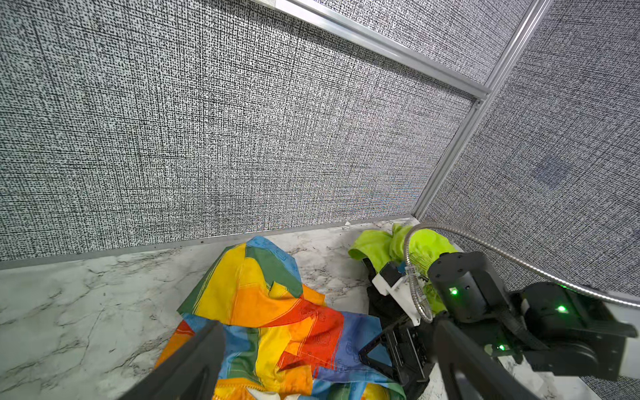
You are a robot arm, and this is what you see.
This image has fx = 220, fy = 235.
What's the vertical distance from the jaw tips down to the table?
13.3 inches

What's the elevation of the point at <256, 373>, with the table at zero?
2.3 inches

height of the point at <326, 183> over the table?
4.6 inches

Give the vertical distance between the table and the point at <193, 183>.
4.6 inches

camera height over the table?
16.9 inches

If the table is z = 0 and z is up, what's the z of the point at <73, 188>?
4.2 inches

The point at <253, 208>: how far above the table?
1.8 inches

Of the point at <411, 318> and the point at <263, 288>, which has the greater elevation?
The point at <411, 318>

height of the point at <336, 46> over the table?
17.0 inches

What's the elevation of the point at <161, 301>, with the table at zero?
0.0 inches

